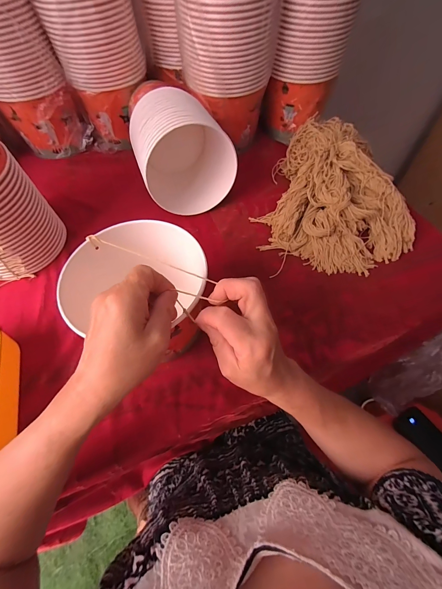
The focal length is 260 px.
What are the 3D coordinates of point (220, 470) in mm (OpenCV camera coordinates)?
(-1, 256, 379)

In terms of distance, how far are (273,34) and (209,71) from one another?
0.131m

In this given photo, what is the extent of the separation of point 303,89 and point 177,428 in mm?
680

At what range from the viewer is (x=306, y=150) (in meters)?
0.519

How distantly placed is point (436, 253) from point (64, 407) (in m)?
0.582

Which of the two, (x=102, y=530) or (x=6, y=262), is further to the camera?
(x=102, y=530)

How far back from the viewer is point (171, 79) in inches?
23.50

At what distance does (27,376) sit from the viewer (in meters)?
0.374

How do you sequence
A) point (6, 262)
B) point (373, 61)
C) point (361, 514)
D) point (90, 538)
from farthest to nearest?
point (373, 61)
point (90, 538)
point (6, 262)
point (361, 514)

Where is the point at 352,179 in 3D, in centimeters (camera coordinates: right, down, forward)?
(24.9, -21.7, 49.1)

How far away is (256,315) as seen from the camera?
239mm

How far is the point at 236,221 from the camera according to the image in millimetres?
516

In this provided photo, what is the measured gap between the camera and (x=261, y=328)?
23.7 centimetres

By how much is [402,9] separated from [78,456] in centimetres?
217.2

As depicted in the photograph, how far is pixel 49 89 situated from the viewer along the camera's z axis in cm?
52.0

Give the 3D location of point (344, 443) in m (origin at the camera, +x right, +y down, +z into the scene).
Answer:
(0.142, 0.171, 0.299)

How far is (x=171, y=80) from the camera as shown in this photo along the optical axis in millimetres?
600

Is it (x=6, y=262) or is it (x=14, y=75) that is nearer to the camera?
(x=6, y=262)

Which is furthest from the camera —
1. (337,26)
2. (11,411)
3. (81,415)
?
(337,26)

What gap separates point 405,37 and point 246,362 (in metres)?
1.909

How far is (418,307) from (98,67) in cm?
72.6

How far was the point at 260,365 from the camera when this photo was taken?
238 mm

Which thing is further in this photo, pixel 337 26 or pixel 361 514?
pixel 337 26
